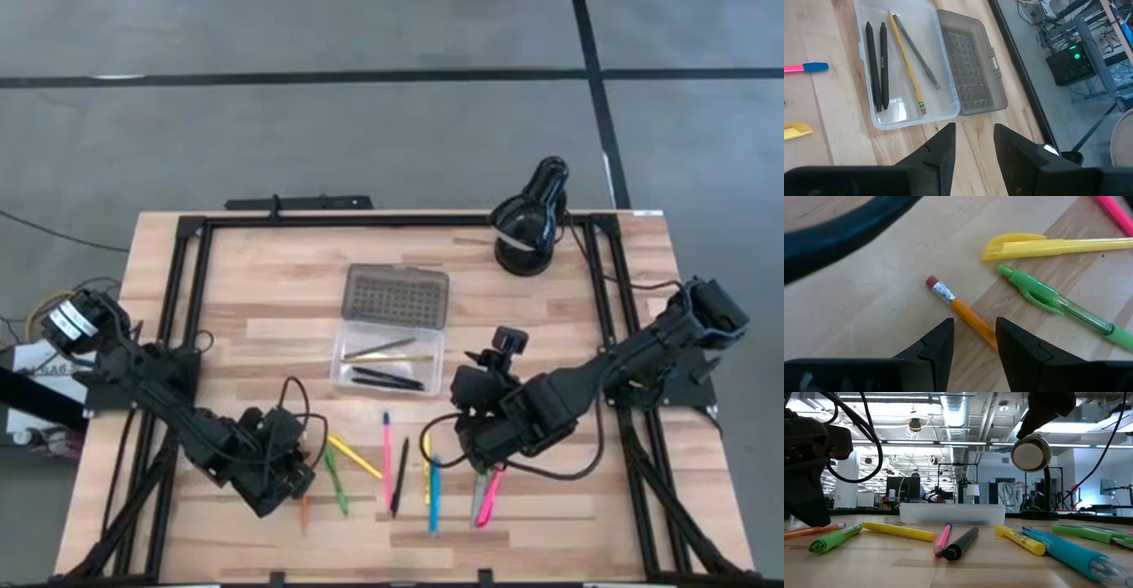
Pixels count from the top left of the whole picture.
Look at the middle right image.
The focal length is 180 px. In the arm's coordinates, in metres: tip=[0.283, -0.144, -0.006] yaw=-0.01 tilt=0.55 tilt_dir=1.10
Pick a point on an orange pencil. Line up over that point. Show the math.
Orange pencil: pixel (961, 309)
Where the gripper would land: (975, 326)
Gap right in the picture ≈ -0.009 m
Gap up in the picture ≈ 0.010 m
Picture right, in the arm's axes = (cos(yaw), sin(yaw)) = (cos(-0.01), sin(-0.01)) = (1.000, -0.010)
Picture up, in the arm's axes = (-sin(yaw), cos(yaw)) = (0.010, 1.000)
Move = gap right × picture right + gap up × picture up = -0.009 × (1.000, -0.010) + 0.010 × (0.010, 1.000) = (-0.009, 0.010) m
New position = tip + move = (0.283, -0.144) + (-0.009, 0.010) = (0.274, -0.134) m
Length of the move = √((-0.009)² + 0.010²) = 0.013 m
Lined up before moving (within 0.02 m)? 0.013 < 0.02, so yes
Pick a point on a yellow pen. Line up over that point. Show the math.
Yellow pen: pixel (1057, 247)
Where the gripper would land: (975, 326)
Gap right in the picture ≈ 0.060 m
Gap up in the picture ≈ 0.055 m
Picture right, in the arm's axes = (cos(yaw), sin(yaw)) = (cos(-0.01), sin(-0.01)) = (1.000, -0.010)
Picture up, in the arm's axes = (-sin(yaw), cos(yaw)) = (0.010, 1.000)
Move = gap right × picture right + gap up × picture up = 0.060 × (1.000, -0.010) + 0.055 × (0.010, 1.000) = (0.061, 0.054) m
New position = tip + move = (0.283, -0.144) + (0.061, 0.054) = (0.344, -0.090) m
Length of the move = √(0.061² + 0.054²) = 0.081 m
Lined up before moving (within 0.02 m)? 0.081 ≥ 0.02, so no
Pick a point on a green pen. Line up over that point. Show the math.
Green pen: pixel (1057, 302)
Where the gripper would land: (975, 326)
Gap right in the picture ≈ 0.059 m
Gap up in the picture ≈ 0.016 m
Picture right, in the arm's axes = (cos(yaw), sin(yaw)) = (cos(-0.01), sin(-0.01)) = (1.000, -0.010)
Picture up, in the arm's axes = (-sin(yaw), cos(yaw)) = (0.010, 1.000)
Move = gap right × picture right + gap up × picture up = 0.059 × (1.000, -0.010) + 0.016 × (0.010, 1.000) = (0.059, 0.015) m
New position = tip + move = (0.283, -0.144) + (0.059, 0.015) = (0.342, -0.129) m
Length of the move = √(0.059² + 0.015²) = 0.061 m
Lined up before moving (within 0.02 m)? 0.061 ≥ 0.02, so no
